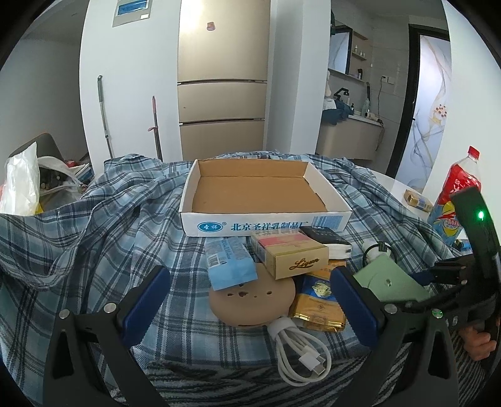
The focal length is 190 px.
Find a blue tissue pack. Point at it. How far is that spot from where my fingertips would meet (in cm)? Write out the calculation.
Where the fingertips would meet: at (250, 261), depth ~ 13.1 cm
Blue tissue pack: at (232, 266), depth ~ 16.1 cm
Ahead = object depth - fingertip depth = 16.1 - 13.1 = 3.0 cm
Right of the fingertips ~ -1.6 cm
Down from the fingertips ~ 1.3 cm
Distance = sqrt(ahead**2 + right**2 + down**2) = sqrt(3.0**2 + (-1.6)**2 + 1.3**2) = 3.6 cm
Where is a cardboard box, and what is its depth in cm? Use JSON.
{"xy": [230, 197], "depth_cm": 33.7}
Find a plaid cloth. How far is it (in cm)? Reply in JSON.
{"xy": [103, 263], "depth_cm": 18.2}
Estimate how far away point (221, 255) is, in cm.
17.7
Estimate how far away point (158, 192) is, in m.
0.32
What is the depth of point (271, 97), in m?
1.49
